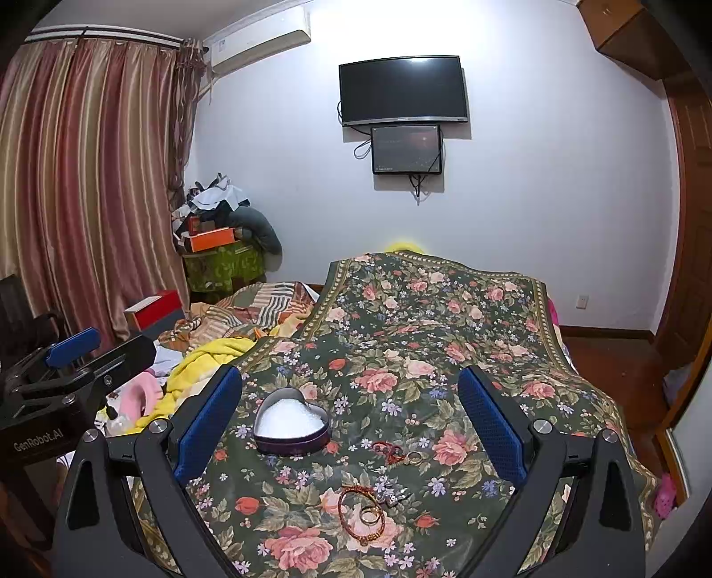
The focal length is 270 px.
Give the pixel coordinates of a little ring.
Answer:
[414, 458]

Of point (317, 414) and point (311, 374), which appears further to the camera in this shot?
point (311, 374)

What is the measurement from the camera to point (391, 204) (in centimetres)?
155.7

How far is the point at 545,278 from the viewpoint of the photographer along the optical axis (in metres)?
1.37

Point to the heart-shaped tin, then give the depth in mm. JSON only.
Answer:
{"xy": [292, 429], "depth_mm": 315}

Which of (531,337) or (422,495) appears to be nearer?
(422,495)

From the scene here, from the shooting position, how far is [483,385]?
0.292ft

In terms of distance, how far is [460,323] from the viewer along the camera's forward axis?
0.71 m

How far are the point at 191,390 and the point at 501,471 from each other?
526mm

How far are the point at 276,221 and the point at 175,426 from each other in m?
1.91

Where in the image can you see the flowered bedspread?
(401,320)

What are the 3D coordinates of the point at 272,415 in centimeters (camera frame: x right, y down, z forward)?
(-10.0, 16.3, 33.8)

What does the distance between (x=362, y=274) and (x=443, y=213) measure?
89.4cm

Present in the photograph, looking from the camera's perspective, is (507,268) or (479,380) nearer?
(479,380)

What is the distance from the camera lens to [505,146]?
1.19m

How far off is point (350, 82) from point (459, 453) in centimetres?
176.7

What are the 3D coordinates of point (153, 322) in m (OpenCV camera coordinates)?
(-0.881, 0.130, 1.025)

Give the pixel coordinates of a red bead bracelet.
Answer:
[356, 511]

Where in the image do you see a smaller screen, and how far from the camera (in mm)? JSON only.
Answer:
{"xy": [407, 149], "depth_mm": 1333}

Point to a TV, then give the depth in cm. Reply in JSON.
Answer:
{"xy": [403, 89], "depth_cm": 120.9}

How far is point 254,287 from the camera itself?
1313 millimetres

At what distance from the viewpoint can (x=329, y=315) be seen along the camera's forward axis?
0.73m

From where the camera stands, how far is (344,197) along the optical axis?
163.1cm
